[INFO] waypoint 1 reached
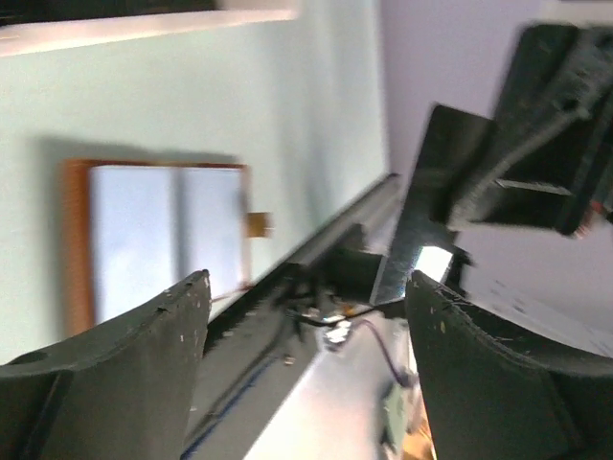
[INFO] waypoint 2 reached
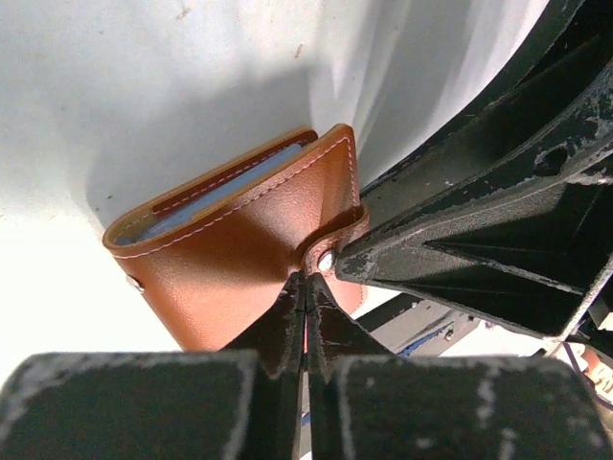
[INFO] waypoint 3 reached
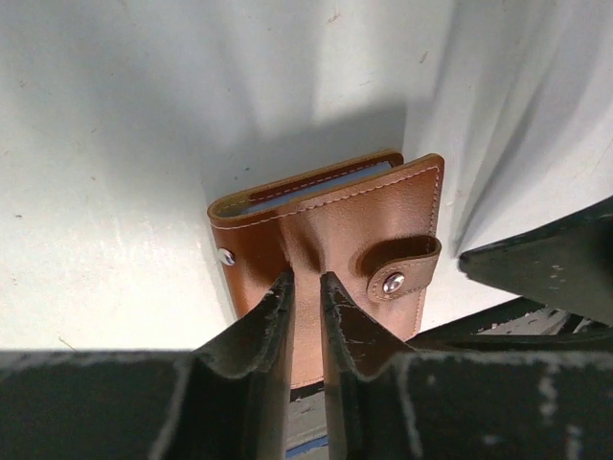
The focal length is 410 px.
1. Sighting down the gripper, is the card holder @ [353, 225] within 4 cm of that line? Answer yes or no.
Yes.
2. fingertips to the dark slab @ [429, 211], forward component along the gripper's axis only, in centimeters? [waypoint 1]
About 4.2 cm.
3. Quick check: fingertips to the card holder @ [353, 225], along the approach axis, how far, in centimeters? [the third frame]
About 1.5 cm.
